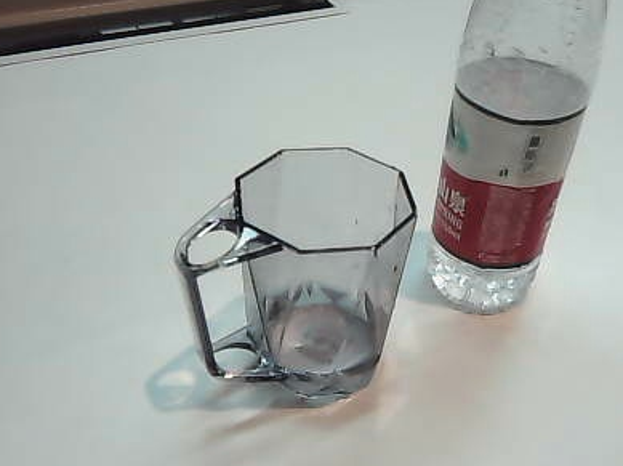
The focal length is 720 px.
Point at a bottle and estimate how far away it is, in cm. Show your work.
Position in the image: (535, 28)
Edges: (457, 82), (582, 113)
Span in the image = √((582 - 457)² + (113 - 82)²) = 129 px
True span ≈ 6.0 cm
Depth = focal length · true span / span in the image = 720 · 6.0 / 129 = 33.5 cm
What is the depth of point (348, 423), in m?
0.351
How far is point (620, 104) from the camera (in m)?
0.616
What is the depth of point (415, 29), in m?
0.701
